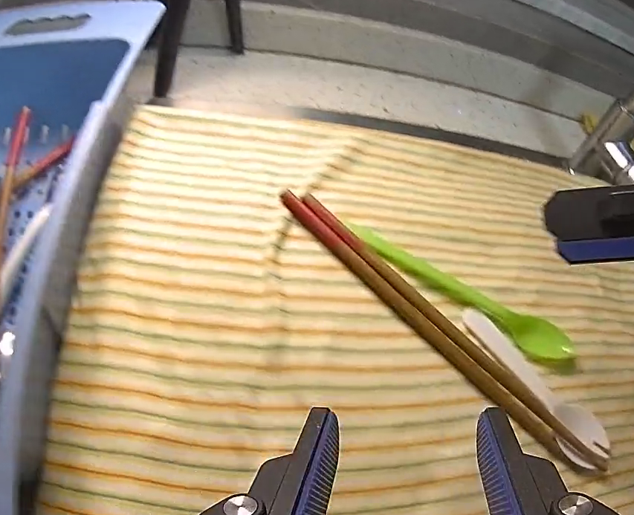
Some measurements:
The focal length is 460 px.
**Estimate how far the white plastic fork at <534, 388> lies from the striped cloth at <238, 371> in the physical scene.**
About 151mm

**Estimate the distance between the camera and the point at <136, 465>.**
About 161mm

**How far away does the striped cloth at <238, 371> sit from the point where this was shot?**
About 198mm

